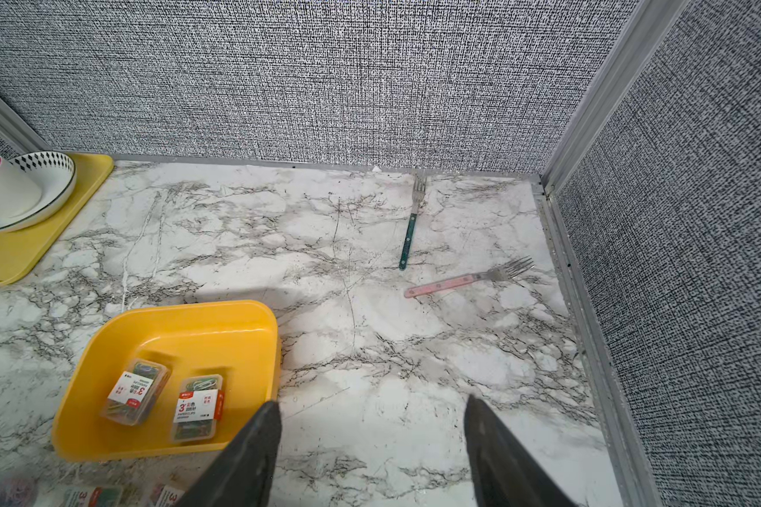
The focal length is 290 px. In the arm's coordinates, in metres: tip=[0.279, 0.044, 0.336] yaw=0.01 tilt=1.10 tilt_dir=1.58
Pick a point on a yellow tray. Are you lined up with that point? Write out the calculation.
Yellow tray: at (214, 337)
Where the gripper would land if lowered straight down: (374, 468)
Offset right in the picture ≈ -0.244 m
Offset up in the picture ≈ 0.150 m
Picture right, in the arm's axes = (cos(yaw), sin(yaw)) = (cos(0.01), sin(0.01)) = (1.000, 0.010)
Picture up, in the arm's axes = (-sin(yaw), cos(yaw)) = (-0.010, 1.000)
Move = offset right * picture right + offset up * picture up = -0.244 * (1.000, 0.010) + 0.150 * (-0.010, 1.000) = (-0.245, 0.148) m
Goal = tip + move = (0.279, 0.044) + (-0.245, 0.148) = (0.034, 0.192) m
Length of the move = sqrt((-0.245)^2 + 0.148^2) = 0.286 m
Lined up (within 0.02 m)? 0.286 >= 0.02, so no
